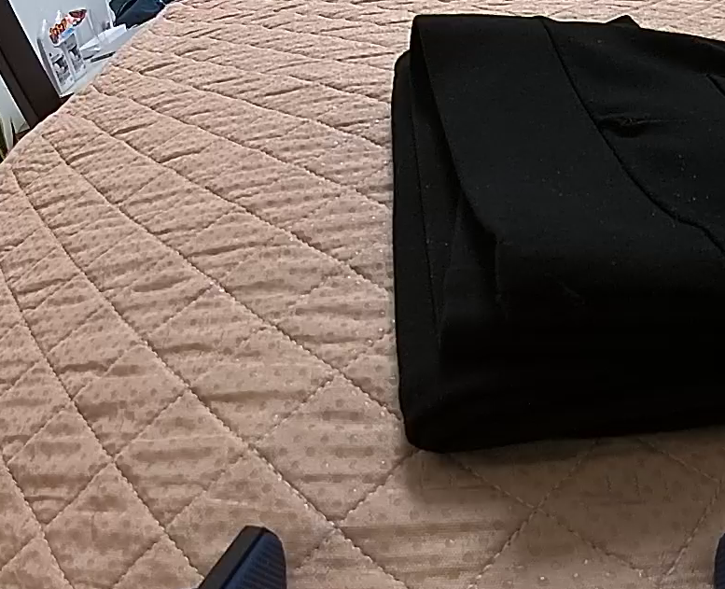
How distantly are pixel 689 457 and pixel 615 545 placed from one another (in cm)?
2.9

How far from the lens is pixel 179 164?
0.250m

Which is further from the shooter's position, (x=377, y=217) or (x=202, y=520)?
(x=377, y=217)

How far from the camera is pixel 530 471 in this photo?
117 millimetres

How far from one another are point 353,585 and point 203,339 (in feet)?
0.286

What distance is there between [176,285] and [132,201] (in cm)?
7.3

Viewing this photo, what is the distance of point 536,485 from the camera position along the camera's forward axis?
11.4 cm

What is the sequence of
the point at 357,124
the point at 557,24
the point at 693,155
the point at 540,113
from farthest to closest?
the point at 357,124 > the point at 557,24 > the point at 540,113 > the point at 693,155

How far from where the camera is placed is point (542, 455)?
119 millimetres

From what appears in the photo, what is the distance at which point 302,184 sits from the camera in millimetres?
215

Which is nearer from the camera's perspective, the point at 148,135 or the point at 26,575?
the point at 26,575

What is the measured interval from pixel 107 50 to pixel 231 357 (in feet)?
5.972

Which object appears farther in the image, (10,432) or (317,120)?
(317,120)

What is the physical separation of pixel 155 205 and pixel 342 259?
0.326 ft

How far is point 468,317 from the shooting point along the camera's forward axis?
11.6cm

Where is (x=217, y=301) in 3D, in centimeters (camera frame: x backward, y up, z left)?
(-17.7, -0.1, 4.6)

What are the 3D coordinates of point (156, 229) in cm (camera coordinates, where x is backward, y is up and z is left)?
(-21.5, 2.7, 8.2)

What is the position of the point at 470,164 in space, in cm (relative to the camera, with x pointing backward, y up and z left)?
(-15.1, 3.5, -2.8)

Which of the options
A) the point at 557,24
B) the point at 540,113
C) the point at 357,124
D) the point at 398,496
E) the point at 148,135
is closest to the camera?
the point at 398,496

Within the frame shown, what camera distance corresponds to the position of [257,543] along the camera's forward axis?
0.344 ft

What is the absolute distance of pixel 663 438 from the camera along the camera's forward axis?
0.115m

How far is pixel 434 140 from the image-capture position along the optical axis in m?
0.185
